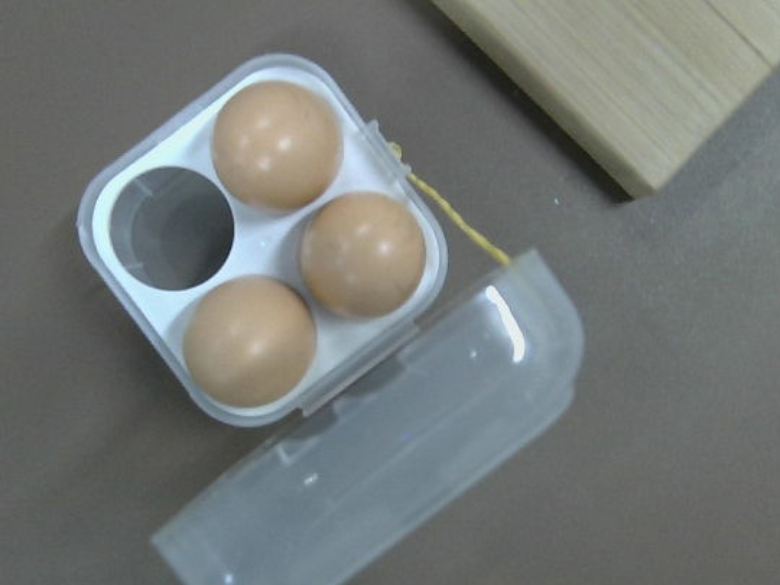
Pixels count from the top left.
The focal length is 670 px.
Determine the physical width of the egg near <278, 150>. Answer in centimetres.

4.1

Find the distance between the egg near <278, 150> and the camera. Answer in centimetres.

20.4

